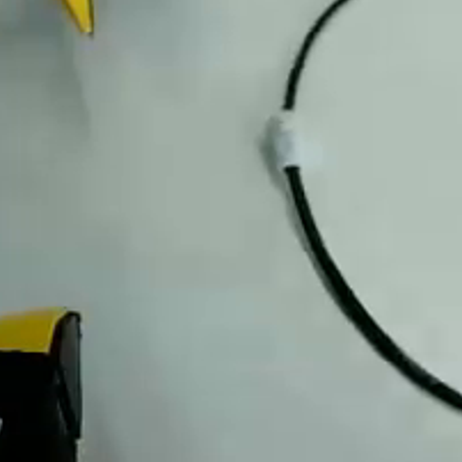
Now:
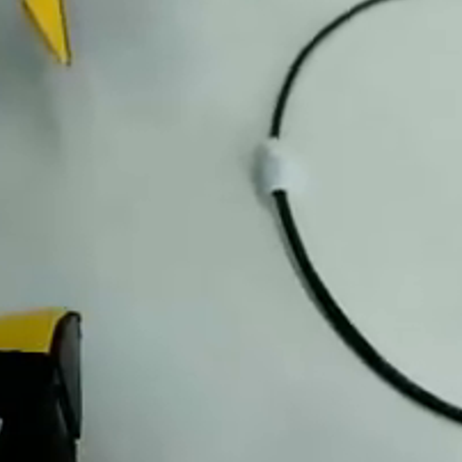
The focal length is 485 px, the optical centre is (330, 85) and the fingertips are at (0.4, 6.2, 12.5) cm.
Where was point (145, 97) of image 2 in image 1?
[162, 70]
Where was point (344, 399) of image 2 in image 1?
[354, 388]
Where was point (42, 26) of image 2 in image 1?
out of view
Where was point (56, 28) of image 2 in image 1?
out of view
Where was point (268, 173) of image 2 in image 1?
[280, 148]
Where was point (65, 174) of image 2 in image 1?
[80, 152]
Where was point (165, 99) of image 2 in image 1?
[182, 72]
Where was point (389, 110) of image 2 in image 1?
[411, 81]
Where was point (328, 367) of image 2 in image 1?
[339, 354]
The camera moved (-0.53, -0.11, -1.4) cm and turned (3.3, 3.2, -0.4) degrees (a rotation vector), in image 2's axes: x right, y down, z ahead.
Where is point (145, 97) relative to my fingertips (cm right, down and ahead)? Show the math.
Same point in image 1: (162, 70)
Lens distortion: too large to triangulate
Estimated depth ≈ 31.9 cm
Right of the camera ≈ -12.9 cm
Down from the camera ≈ 0.8 cm
From the fingertips = (right, down, depth) - fingertips = (-12.9, 0.8, 31.9) - (0.4, 6.2, 12.5) = (-13.3, -5.4, 19.4) cm
Between the fingers? no
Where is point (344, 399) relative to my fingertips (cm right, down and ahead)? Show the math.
Same point in image 1: (354, 388)
Lens distortion: too large to triangulate
Estimated depth ≈ 17.4 cm
Right of the camera ≈ 0.6 cm
Down from the camera ≈ 13.2 cm
From the fingertips = (right, down, depth) - fingertips = (0.6, 13.2, 17.4) - (0.4, 6.2, 12.5) = (0.2, 7.0, 4.9) cm
Between the fingers? no
